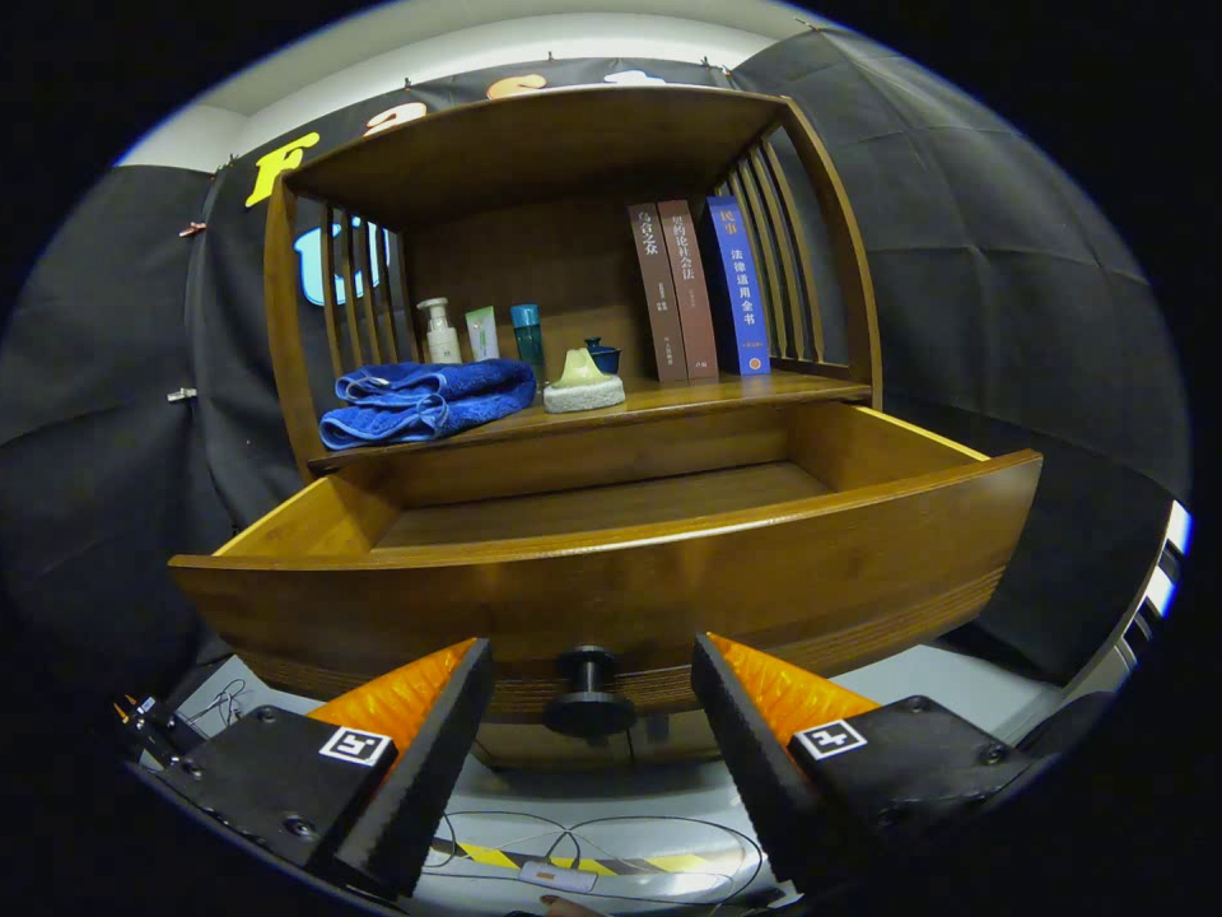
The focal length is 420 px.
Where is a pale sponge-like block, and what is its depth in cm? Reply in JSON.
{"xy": [583, 382], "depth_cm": 35.8}
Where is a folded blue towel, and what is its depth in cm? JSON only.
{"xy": [424, 398], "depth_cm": 33.8}
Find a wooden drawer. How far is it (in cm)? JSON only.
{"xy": [609, 580], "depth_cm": 13.9}
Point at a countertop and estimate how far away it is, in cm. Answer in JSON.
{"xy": [685, 398], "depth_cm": 35.0}
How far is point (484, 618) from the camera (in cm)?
14.4
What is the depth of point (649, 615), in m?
0.144
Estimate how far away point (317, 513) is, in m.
0.318
